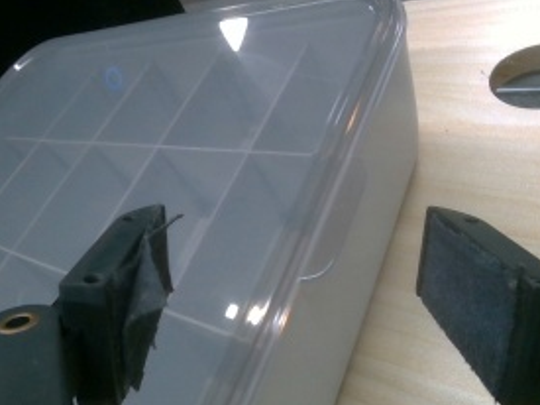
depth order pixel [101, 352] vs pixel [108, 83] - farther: pixel [108, 83]
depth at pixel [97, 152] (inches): 9.7
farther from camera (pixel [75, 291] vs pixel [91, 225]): pixel [91, 225]
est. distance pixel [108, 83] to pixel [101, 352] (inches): 9.8
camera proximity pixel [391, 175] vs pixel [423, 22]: pixel [391, 175]
